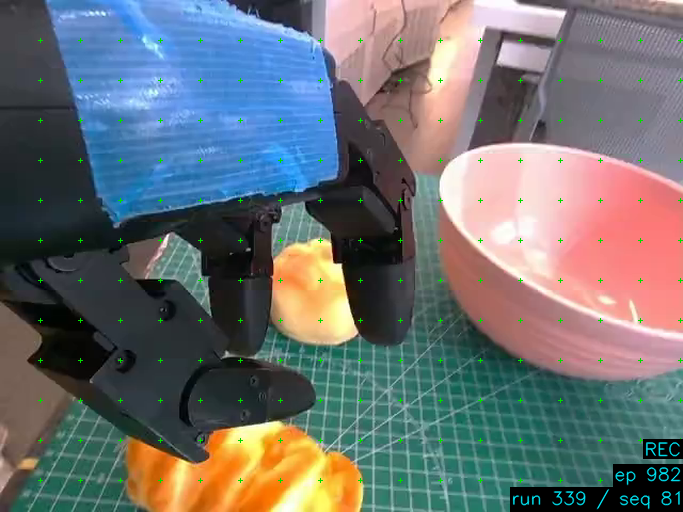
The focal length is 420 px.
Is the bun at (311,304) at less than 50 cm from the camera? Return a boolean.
True

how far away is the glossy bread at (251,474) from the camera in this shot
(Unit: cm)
Roughly 17.5 cm

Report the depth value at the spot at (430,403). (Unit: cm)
Roughly 25.9 cm

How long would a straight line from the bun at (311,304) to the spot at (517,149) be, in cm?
Roughly 20.9 cm

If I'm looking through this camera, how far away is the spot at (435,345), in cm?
Roughly 29.5 cm

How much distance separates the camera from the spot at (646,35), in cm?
Roughly 85.7 cm

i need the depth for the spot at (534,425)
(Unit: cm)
Roughly 25.4 cm

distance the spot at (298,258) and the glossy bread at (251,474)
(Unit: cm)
Roughly 13.9 cm

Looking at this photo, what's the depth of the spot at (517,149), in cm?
Roughly 33.3 cm

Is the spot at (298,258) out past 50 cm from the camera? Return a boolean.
False

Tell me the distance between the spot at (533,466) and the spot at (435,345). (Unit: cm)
Roughly 9.3 cm

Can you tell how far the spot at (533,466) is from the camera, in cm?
Roughly 23.4 cm

